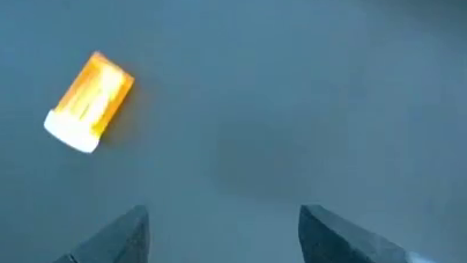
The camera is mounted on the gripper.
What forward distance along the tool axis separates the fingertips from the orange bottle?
206mm

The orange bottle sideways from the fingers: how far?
Left by 98mm

